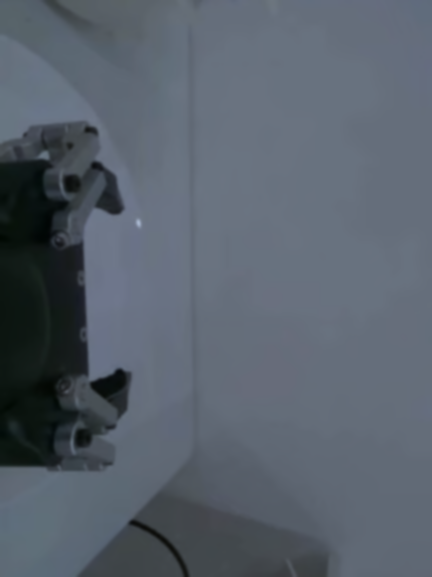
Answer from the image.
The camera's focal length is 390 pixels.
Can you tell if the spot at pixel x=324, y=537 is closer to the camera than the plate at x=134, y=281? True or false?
false
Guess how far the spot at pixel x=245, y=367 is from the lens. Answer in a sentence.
I'd estimate 59.4 cm.
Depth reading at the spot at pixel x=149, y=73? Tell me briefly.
Approximately 49.5 cm.
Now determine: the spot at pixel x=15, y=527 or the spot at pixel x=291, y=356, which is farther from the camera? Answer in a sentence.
The farther one is the spot at pixel x=291, y=356.
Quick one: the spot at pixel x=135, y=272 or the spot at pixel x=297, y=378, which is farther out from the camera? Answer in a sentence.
My answer is the spot at pixel x=297, y=378.
